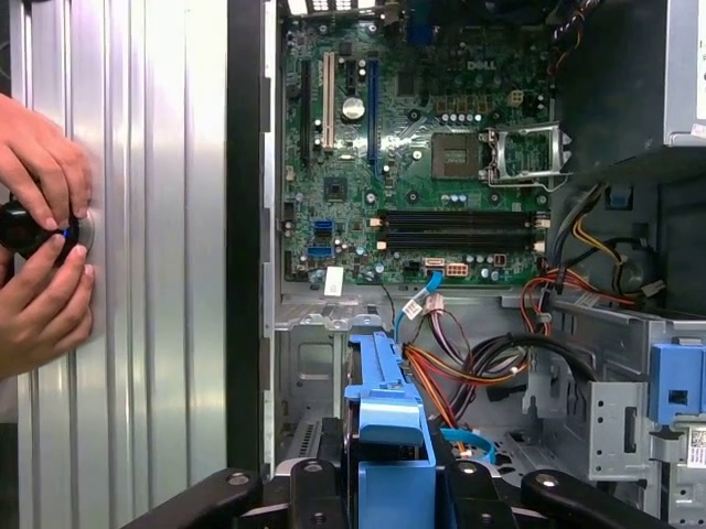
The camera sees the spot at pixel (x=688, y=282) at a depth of thirty-seven centimetres.
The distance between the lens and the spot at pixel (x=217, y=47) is forty-two centimetres.
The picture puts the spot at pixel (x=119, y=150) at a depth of forty-two centimetres.
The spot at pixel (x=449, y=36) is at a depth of forty centimetres.
